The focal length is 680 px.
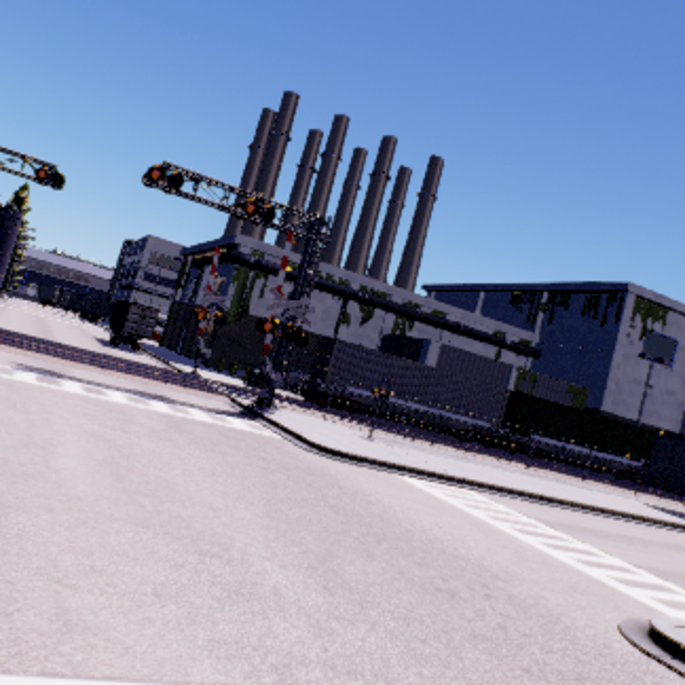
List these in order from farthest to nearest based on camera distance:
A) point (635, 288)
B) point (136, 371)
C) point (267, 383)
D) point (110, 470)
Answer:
point (635, 288) → point (136, 371) → point (267, 383) → point (110, 470)

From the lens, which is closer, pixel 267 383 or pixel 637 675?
pixel 637 675

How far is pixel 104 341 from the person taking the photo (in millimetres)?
54929

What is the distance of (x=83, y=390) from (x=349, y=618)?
1563 cm

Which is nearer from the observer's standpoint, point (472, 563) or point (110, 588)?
point (110, 588)

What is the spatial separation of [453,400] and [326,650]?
35.2 meters

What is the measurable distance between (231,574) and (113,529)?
1649 millimetres

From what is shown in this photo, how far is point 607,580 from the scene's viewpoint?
14.1 m

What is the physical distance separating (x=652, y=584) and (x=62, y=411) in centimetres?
1384

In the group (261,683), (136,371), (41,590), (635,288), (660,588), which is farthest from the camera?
(635,288)

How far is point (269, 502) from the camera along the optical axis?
1257cm

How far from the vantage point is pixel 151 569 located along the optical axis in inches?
296

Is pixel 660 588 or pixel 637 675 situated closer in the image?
pixel 637 675

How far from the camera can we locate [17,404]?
1530 centimetres

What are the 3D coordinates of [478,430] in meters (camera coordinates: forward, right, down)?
(42.09, 8.30, 5.30)

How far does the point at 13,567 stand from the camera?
6.56 meters

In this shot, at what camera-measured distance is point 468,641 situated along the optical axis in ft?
26.7

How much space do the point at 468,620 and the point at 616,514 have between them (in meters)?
20.0

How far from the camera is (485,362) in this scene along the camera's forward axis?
2120 inches

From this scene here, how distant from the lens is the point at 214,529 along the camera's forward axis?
9.78 m

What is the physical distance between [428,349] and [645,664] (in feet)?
139

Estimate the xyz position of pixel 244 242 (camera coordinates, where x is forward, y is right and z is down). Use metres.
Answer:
(52.35, -7.74, -7.91)

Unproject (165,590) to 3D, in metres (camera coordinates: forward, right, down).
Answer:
(7.07, -1.83, 2.55)
